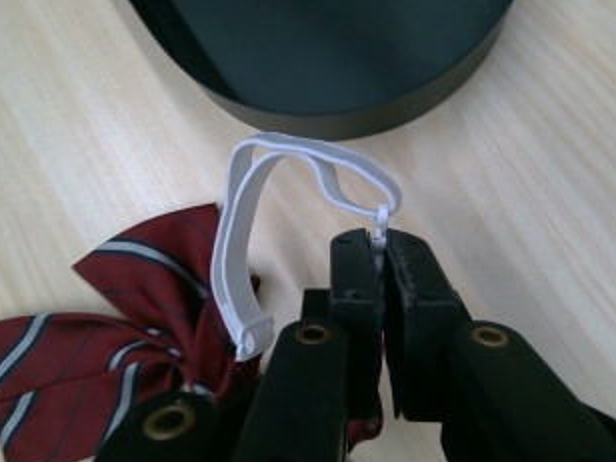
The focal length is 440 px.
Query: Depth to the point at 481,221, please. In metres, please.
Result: 0.165 metres.
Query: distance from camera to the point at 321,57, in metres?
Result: 0.183 metres.
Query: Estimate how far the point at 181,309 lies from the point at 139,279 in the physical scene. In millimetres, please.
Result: 21 millimetres.
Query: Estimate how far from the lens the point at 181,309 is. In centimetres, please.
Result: 16.6 centimetres.
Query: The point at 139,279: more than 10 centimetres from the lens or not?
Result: Yes.
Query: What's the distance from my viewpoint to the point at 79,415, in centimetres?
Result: 17.9 centimetres.
